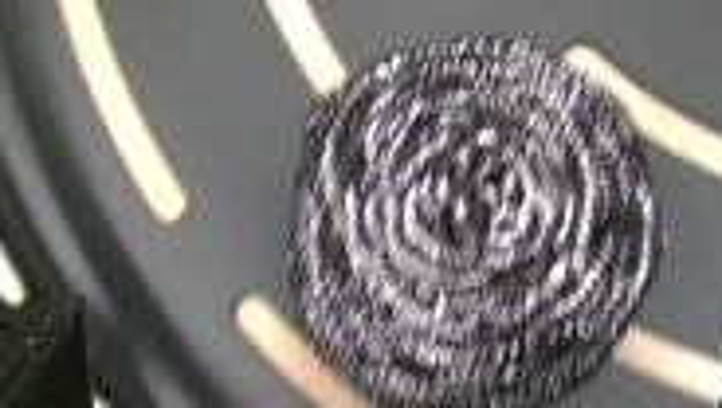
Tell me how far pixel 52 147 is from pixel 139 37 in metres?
0.028

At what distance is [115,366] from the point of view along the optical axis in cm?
16.4

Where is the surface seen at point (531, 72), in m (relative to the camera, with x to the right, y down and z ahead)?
(0.026, -0.020, 0.135)

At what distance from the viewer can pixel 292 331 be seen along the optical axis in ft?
0.541

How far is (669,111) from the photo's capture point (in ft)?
0.556

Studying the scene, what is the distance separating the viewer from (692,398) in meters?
0.160

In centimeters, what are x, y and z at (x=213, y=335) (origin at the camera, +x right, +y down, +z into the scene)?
(-2.9, 2.6, 16.5)

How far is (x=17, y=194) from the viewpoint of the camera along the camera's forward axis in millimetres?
170

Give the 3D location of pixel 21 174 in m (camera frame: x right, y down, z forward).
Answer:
(-0.069, -0.006, 0.170)

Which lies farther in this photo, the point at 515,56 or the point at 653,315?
the point at 653,315

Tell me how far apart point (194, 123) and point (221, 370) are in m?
0.050

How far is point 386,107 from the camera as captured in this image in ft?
0.442

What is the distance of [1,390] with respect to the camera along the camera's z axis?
0.074 metres

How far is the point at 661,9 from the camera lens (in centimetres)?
17.4

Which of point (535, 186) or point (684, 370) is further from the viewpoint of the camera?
point (684, 370)

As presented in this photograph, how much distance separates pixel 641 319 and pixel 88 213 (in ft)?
0.360

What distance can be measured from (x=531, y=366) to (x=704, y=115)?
70mm

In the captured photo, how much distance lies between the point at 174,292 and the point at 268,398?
0.028 m

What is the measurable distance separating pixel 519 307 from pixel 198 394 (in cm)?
6.8

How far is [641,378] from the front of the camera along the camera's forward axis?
161mm

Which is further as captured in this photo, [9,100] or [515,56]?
[9,100]
